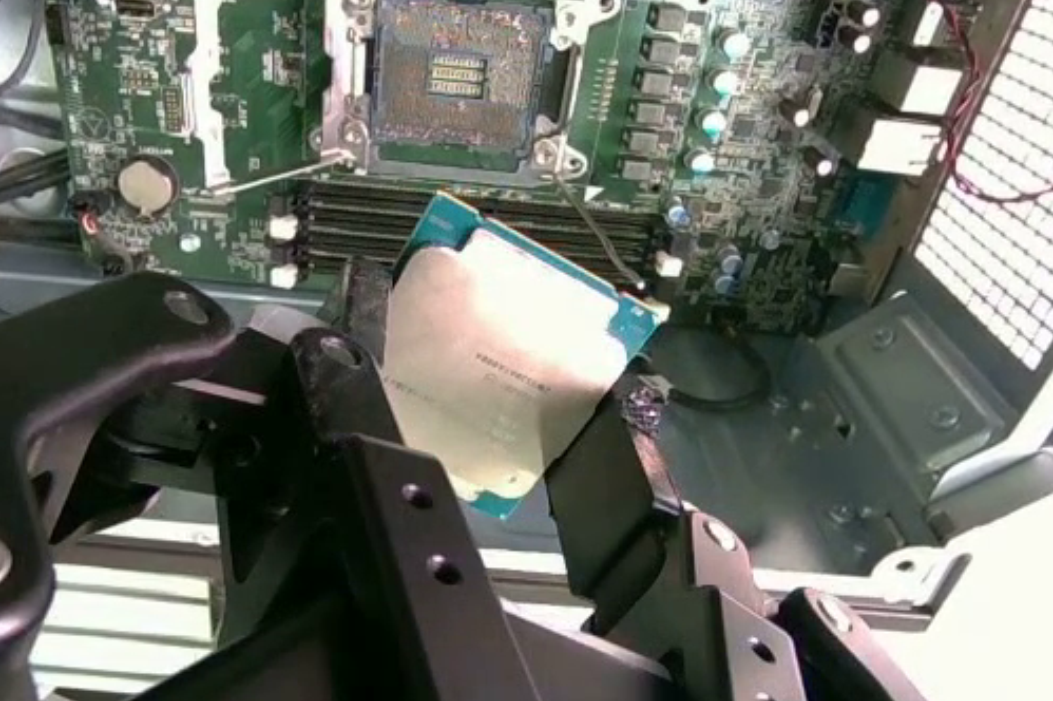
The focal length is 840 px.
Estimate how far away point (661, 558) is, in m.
0.12
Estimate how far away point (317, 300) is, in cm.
34.1
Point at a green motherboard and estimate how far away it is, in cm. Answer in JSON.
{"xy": [279, 77], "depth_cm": 29.5}
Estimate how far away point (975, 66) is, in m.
0.26
